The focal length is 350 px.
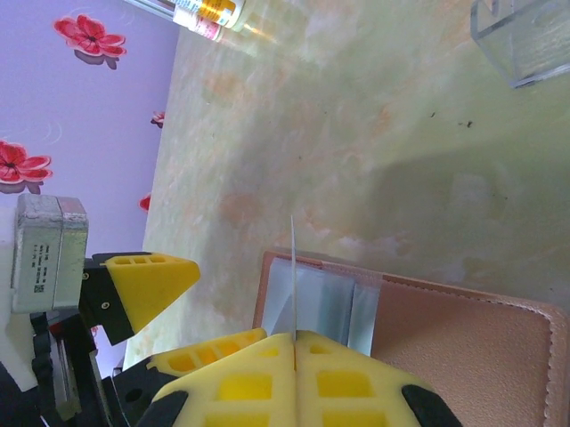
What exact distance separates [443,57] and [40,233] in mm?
169

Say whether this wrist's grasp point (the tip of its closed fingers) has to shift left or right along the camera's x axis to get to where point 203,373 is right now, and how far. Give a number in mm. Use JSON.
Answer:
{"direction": "left", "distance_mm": 19}

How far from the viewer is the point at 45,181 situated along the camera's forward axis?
60.5 cm

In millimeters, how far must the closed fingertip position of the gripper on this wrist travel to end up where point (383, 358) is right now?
58

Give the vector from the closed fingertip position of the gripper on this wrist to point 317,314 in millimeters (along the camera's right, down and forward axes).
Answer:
(12, 10, 68)

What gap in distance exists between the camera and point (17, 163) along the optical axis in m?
0.585

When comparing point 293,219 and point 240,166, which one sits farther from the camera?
point 240,166

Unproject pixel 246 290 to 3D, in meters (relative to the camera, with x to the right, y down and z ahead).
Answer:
(-0.029, 0.053, 0.243)

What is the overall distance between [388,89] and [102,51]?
695 millimetres

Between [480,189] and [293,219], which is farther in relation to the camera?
[293,219]

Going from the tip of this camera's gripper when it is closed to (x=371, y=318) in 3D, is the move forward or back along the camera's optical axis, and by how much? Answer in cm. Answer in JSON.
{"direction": "forward", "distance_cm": 4.1}

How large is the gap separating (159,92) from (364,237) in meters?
0.688

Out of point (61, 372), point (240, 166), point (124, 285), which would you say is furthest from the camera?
point (240, 166)

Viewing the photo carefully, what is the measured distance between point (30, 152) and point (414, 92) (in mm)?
675

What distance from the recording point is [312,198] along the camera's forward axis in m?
0.194

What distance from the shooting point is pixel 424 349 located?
0.119 meters

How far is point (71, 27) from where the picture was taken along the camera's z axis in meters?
0.636

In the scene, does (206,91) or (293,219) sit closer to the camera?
(293,219)

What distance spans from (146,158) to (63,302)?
609 millimetres

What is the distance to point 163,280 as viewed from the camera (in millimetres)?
249

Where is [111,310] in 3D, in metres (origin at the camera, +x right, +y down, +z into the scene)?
(-0.118, 0.064, 0.231)

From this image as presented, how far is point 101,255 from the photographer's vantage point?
0.790 ft

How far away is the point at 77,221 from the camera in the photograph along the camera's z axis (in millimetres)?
138

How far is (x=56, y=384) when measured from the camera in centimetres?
14.3

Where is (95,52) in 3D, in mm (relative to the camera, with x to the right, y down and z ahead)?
(-366, -308, 655)

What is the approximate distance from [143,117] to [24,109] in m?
0.195

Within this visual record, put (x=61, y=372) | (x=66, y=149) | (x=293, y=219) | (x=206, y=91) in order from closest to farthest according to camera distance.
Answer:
(x=61, y=372)
(x=293, y=219)
(x=206, y=91)
(x=66, y=149)
